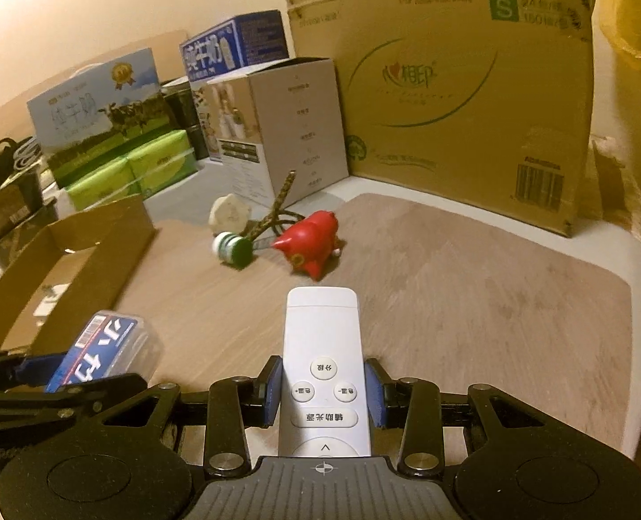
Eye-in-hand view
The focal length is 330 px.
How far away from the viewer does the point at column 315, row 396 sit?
123mm.
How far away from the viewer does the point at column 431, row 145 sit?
366mm.
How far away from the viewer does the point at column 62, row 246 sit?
439mm.
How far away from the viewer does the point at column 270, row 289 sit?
302mm.
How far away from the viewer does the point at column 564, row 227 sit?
291mm.
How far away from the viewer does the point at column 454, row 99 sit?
311mm.
